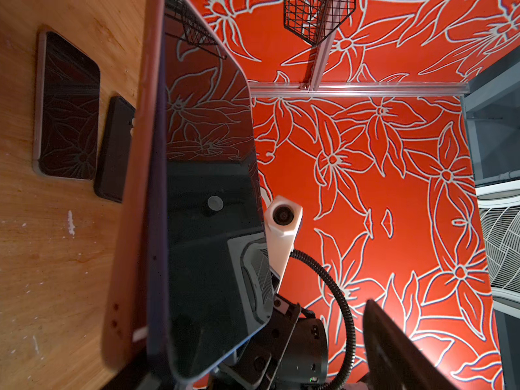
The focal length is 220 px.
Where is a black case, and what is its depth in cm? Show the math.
Location: (114, 152)
Edge pixels: (107, 199), (122, 97)
Span in pixels = sqrt((122 - 107)^2 + (199 - 97)^2) = 103 px
Actual span: about 15.3 cm
Distance from the camera = focal length * actual span / span in pixels = 220 * 15.3 / 103 = 32.7 cm
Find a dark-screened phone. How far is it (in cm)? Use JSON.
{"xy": [67, 111], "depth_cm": 25.1}
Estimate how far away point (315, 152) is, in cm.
75.3
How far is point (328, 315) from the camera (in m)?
0.677
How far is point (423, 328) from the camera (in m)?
0.670
